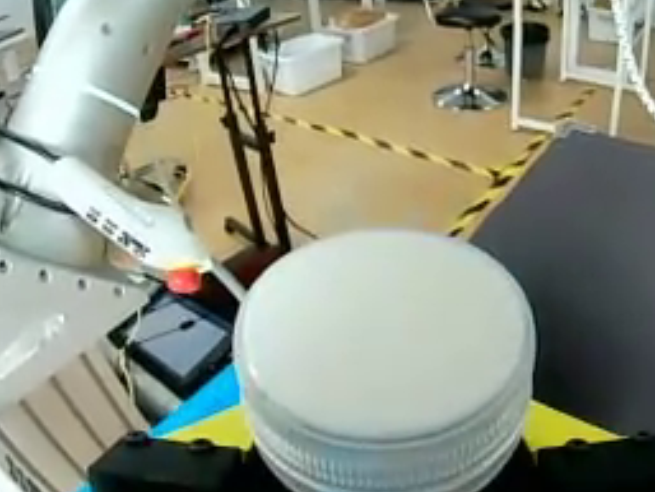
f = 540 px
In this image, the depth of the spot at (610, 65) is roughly 2450 millimetres.
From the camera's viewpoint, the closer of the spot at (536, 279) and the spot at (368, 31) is the spot at (536, 279).
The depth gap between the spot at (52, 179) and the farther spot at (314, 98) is 2259 millimetres.
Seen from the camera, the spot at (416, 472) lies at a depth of 80 millimetres.
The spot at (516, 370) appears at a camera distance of 82 millimetres.
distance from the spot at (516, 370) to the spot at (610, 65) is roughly 2940 millimetres
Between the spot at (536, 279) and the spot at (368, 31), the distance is 2859 millimetres.
